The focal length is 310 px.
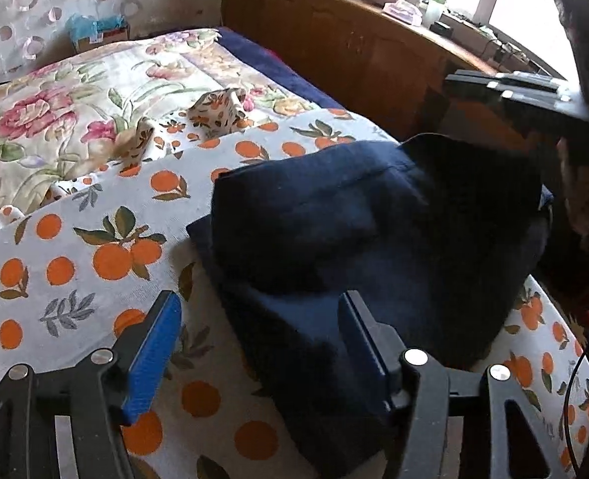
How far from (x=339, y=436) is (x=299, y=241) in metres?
0.099

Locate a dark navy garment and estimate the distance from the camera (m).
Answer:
[366, 236], 0.173 m

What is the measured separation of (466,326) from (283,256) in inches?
4.76

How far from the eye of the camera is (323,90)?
4.643ft

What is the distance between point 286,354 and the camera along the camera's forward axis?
135mm

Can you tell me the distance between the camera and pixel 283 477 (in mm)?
118

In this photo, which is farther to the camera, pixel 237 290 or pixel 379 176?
pixel 379 176

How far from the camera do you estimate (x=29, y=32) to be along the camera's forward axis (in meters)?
0.829

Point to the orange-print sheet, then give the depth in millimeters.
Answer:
(33, 265), 140 millimeters

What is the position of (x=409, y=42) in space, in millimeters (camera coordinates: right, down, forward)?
(496, -782, 1000)

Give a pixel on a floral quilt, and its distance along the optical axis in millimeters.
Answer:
[33, 121], 520 millimeters

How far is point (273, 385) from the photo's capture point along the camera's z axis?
137 mm

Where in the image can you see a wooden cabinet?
[341, 42]

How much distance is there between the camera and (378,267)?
170mm

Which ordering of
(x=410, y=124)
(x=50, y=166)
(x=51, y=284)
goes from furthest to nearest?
1. (x=410, y=124)
2. (x=50, y=166)
3. (x=51, y=284)

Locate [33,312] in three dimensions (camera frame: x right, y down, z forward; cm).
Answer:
(-14.8, 4.5, 12.6)

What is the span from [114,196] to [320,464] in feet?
0.681

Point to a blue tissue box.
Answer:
(98,29)

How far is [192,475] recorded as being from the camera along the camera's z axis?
10.8cm

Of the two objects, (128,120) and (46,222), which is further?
(128,120)

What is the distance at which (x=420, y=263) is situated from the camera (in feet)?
0.583

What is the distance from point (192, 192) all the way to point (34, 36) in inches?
68.14
